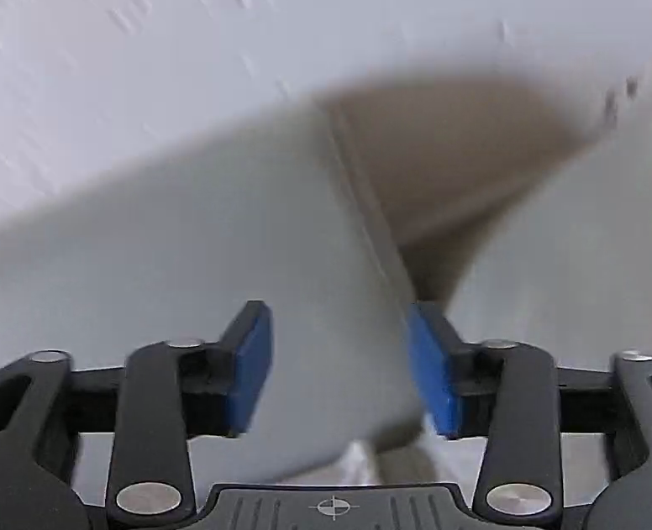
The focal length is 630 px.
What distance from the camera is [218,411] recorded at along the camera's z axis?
0.313 feet

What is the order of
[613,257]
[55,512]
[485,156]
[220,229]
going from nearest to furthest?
[55,512]
[613,257]
[220,229]
[485,156]

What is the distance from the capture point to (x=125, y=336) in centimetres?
44.9

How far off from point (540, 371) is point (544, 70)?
0.48 m

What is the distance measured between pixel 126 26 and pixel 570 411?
46.9cm

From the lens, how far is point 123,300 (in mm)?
446

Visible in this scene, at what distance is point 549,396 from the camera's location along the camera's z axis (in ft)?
0.27

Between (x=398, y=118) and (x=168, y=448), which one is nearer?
(x=168, y=448)

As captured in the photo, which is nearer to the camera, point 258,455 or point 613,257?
point 613,257

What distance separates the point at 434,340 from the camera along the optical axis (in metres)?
0.11

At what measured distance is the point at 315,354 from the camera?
1.462 ft

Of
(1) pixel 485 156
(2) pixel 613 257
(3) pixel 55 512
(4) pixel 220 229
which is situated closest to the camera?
(3) pixel 55 512

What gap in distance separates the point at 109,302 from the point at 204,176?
0.12m

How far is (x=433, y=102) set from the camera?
0.51 metres

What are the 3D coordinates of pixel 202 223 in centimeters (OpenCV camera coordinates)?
(-8.7, -2.8, 43.7)

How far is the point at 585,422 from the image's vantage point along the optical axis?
0.09m

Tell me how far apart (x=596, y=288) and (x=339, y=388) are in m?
0.19

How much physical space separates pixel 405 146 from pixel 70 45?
0.29 meters

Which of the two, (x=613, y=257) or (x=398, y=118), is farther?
(x=398, y=118)

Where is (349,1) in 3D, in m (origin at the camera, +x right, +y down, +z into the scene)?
(0.019, -0.207, 0.463)

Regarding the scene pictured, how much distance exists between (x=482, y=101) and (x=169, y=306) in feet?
1.01

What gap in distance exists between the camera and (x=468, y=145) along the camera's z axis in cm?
53.0

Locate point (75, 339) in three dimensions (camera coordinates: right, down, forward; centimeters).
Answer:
(-19.1, 6.1, 45.3)
